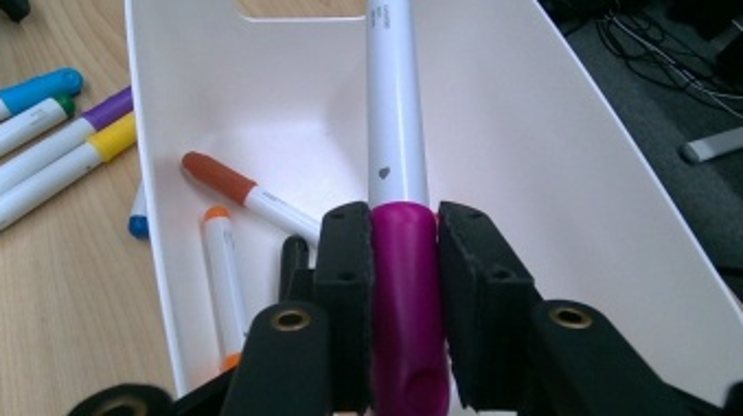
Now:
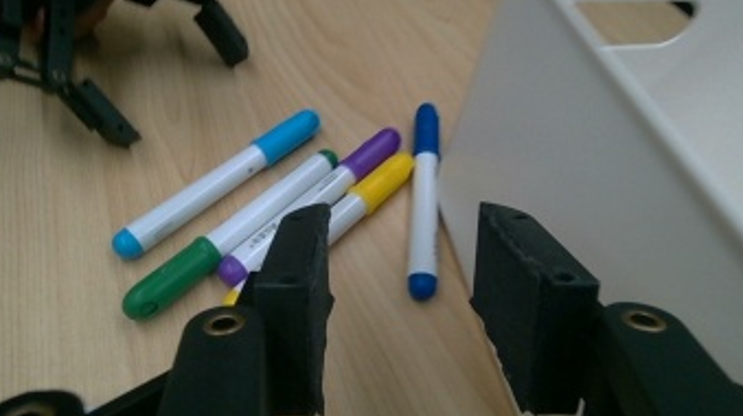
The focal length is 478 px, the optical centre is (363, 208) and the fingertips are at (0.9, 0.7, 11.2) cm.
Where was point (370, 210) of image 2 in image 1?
[107, 158]
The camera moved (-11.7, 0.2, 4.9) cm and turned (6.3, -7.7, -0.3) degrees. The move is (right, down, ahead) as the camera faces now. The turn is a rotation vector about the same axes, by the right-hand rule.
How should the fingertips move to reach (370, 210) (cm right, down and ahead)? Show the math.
Same point in image 1: (107, 158)
Lens distortion: small
Corrected for the turn = (107, 158) rotated by (-6.3, 7.7, 0.3) degrees = (186, 211)
Parallax in x = 186 - 370 = -184 px
Pixels from centre = 186 - 363 = -177 px
Depth = (focal length · move right - pixels from centre · move ahead) / parallax = (478 · (-11.7) - (-177) · 4.9) / (-184) = (-5592.6 - (-867.3)) / (-184) = -4725.3 / (-184) = 25.7 cm
Right of the camera = (x - centre x) · depth / focal length = (370 - 363) · 25.7 / 478 = 0.4 cm
Down from the camera = (y - centre y) · depth / focal length = (210 - 208) · 25.7 / 478 = 0.1 cm
From the fingertips = (right, down, depth) - fingertips = (0.4, 0.1, 25.7) - (0.9, 0.7, 11.2) = (-0.5, -0.6, 14.5) cm
If I closed now, would that point be between the fingertips? no
